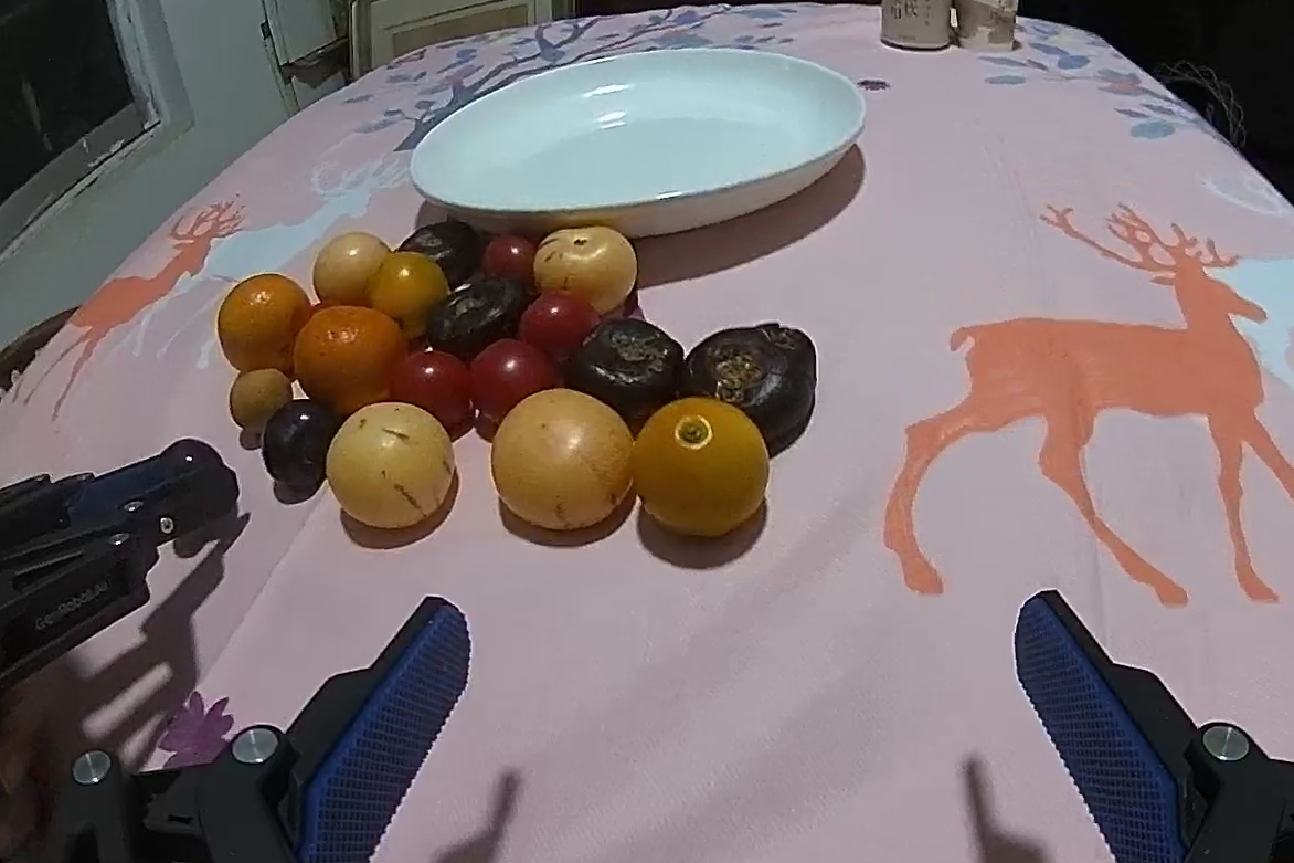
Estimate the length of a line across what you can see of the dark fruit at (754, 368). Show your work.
Actual size ≈ 4.1 cm
Edges: (709, 337), (812, 409)
Size in the image = √((812 − 709)² + (409 − 337)²) = 126 px
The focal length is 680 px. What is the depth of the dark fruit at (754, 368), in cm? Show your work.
Distance = focal length × actual size ÷ size in the image = 680 × 4.1 ÷ 126 = 22.1 cm
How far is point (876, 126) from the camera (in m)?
0.405
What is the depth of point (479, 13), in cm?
129.5
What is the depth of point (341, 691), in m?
0.075
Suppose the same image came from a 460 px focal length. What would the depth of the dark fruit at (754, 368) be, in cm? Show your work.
Distance = focal length × actual size ÷ size in the image = 460 × 4.1 ÷ 126 = 15.0 cm
